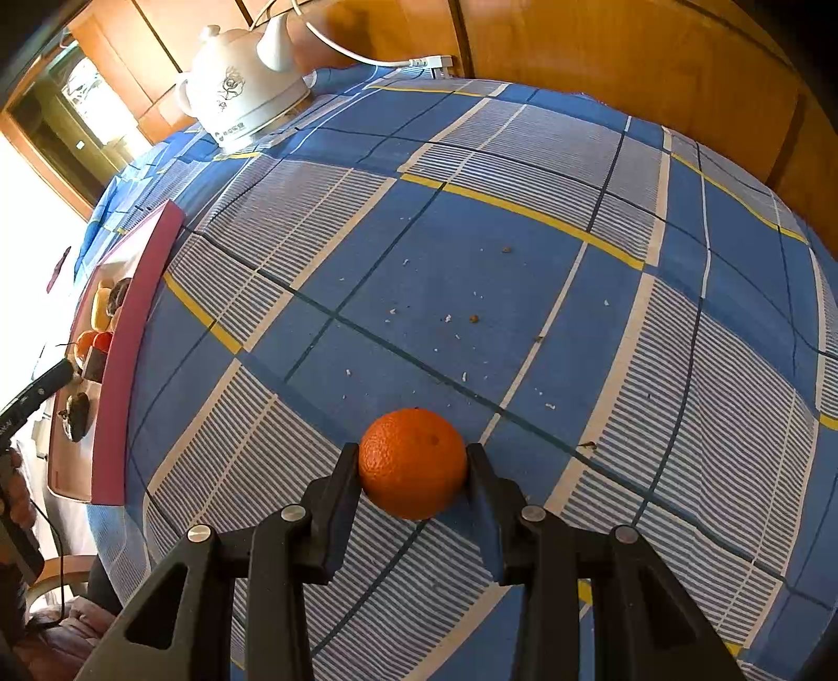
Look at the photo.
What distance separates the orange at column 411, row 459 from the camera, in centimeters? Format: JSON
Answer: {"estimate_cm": 9.8}
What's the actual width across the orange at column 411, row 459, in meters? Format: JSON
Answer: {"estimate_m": 0.036}
